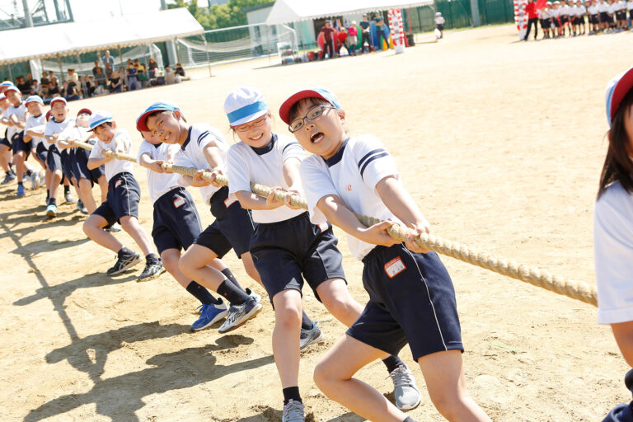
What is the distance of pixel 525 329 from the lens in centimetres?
430

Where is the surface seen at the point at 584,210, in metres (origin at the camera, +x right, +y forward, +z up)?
(2.67, 6.57, 0.00)

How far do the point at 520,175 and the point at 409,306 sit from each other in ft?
19.3

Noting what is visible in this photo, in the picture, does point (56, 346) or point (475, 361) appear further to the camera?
point (56, 346)

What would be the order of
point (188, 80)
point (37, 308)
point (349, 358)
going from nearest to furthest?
point (349, 358)
point (37, 308)
point (188, 80)

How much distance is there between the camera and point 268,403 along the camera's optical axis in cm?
395

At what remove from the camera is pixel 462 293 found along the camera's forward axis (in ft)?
16.6

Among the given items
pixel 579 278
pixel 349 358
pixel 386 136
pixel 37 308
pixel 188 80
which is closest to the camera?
pixel 349 358

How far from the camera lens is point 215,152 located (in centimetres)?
480

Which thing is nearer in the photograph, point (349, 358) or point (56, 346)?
point (349, 358)

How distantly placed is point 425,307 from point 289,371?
3.78 feet

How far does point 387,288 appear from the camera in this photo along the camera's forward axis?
9.28ft

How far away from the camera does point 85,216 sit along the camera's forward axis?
10203mm

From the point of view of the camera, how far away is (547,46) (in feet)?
81.5

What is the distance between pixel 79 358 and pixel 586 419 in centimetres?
359

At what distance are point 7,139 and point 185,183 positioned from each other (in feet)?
30.6

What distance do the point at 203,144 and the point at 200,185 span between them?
0.34 metres

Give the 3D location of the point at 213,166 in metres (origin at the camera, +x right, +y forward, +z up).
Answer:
(-0.74, 4.75, 0.32)

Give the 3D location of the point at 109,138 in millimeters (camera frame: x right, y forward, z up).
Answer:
(-2258, 7195, 786)

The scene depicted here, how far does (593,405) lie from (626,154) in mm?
2043

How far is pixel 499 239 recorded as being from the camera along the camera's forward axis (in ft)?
20.0

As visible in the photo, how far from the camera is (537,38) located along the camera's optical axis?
99.7ft

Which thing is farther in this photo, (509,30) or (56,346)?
(509,30)
